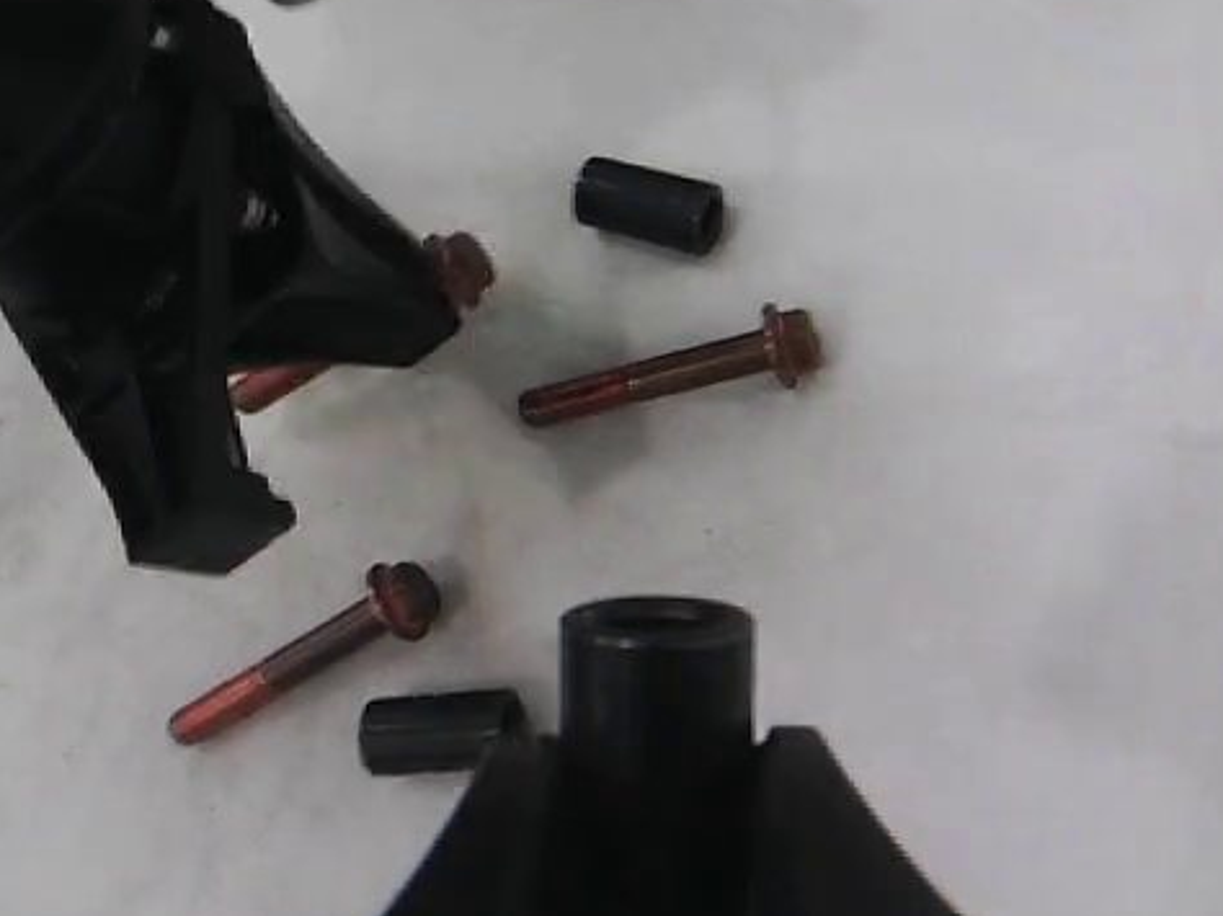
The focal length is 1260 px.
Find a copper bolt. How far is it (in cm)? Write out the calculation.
Pixel: (401, 602)
Edge pixels: (198, 698), (434, 586)
Size in pixels = √((434 − 198)² + (698 − 586)²) = 261 px
Physical size ≈ 6.4 cm
Distance = focal length × physical size ÷ size in pixels = 1260 × 6.4 ÷ 261 = 30.9 cm
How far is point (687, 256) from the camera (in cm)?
30.8
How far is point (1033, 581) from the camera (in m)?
0.267
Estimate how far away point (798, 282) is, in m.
0.299
